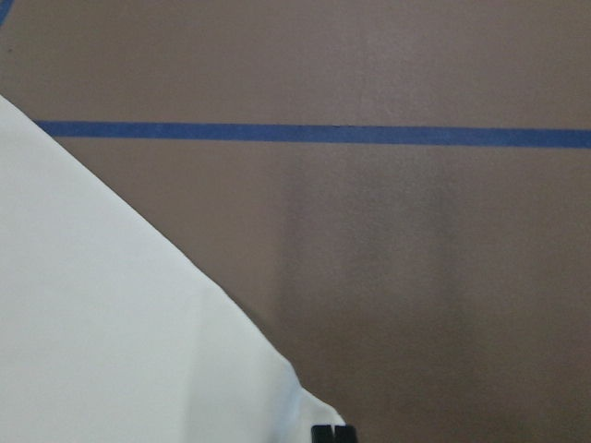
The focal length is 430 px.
- is the camera less than 13 inches away from pixel (5, 91)
Return JSON.
- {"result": true}
- Guess how far pixel (502, 131) is from the lens. (Unit: inches) Return JSON.
- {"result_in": 8.0}
- Please compare pixel (85, 190) and pixel (303, 299) and say which is nearer to the camera. Return JSON.
- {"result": "pixel (303, 299)"}
